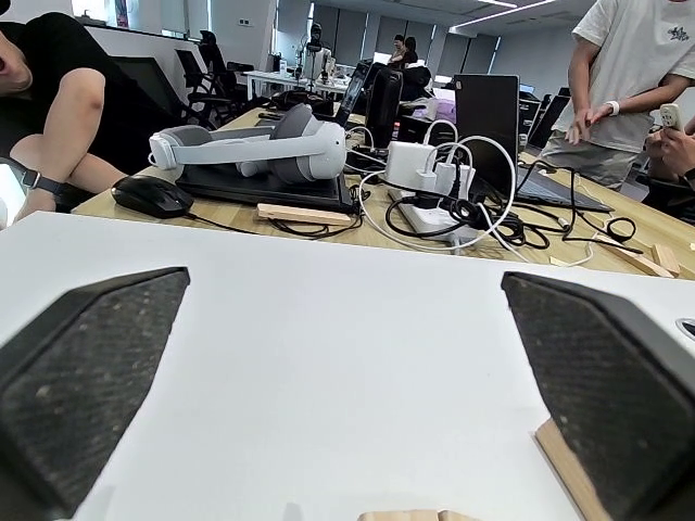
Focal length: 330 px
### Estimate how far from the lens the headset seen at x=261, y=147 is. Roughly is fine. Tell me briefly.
Maybe 48 cm.

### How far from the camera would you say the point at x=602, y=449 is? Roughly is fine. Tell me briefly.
Close to 6 cm.

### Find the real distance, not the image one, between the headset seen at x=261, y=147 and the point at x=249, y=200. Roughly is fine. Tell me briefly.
The distance is about 8 cm.

